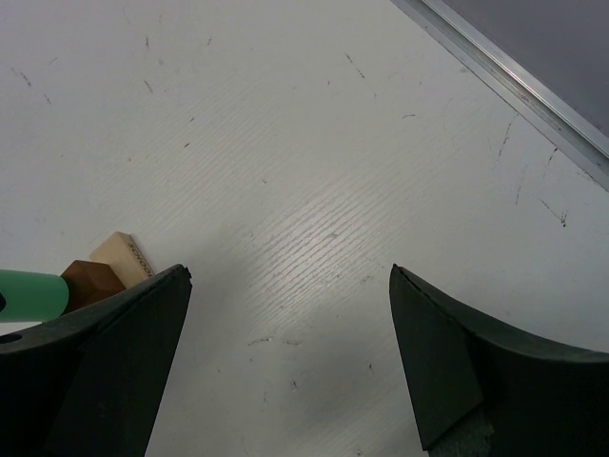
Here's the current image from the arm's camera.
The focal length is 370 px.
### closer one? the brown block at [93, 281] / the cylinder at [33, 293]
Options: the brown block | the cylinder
the cylinder

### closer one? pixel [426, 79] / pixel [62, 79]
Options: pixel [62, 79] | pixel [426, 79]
pixel [426, 79]

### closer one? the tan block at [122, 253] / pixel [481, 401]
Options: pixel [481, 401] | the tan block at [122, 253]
pixel [481, 401]

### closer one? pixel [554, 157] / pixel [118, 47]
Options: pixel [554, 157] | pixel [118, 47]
pixel [554, 157]

